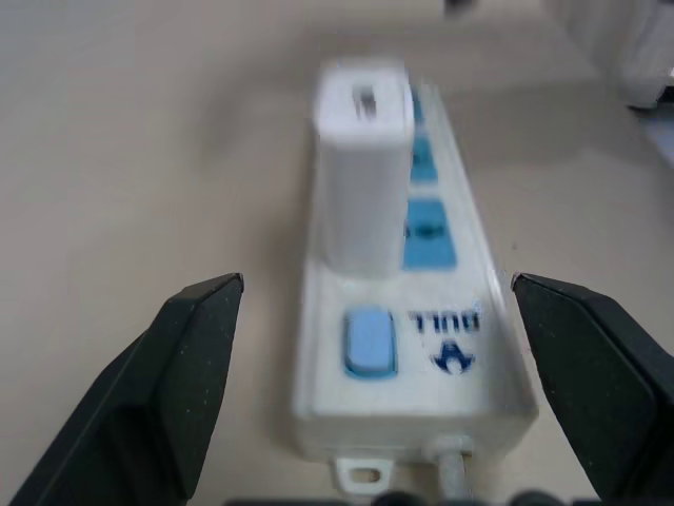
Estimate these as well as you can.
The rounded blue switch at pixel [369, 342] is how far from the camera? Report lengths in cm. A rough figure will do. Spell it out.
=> eleven centimetres
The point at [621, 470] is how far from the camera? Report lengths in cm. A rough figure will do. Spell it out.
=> six centimetres
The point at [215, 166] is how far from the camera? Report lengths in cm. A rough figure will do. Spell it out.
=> twenty-two centimetres
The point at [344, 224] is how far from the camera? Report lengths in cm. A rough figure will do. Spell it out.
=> eleven centimetres
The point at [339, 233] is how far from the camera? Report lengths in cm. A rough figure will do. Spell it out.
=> eleven centimetres
